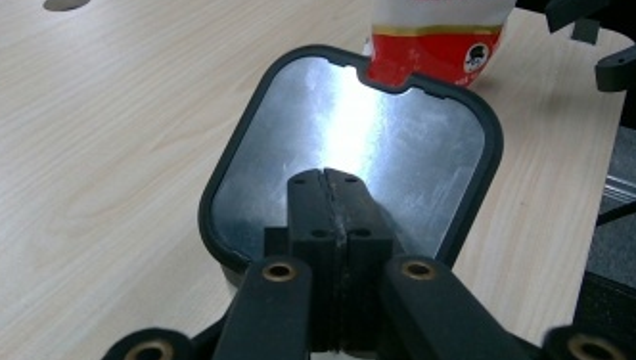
Q: distance between the lid near [382, 121] and the surface at [73, 215]? Looks like 19.3 centimetres.
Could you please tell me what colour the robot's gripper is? The gripper is mostly black.
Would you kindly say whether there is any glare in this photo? Yes, a bright reflection on the shiny panel.
Along the viewing direction, how far away is the lid near [382, 121]? The depth is 14.2 centimetres.
Which of these is closer to the viewer: the surface at [263, 292] or the surface at [56, 276]? The surface at [263, 292] is the nearer one.
How much distance separates the camera from the surface at [230, 127]? That's 29.4 centimetres.
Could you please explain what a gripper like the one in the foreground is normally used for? It is normally used for grasping and holding objects.
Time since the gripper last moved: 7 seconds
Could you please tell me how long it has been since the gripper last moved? 7 seconds
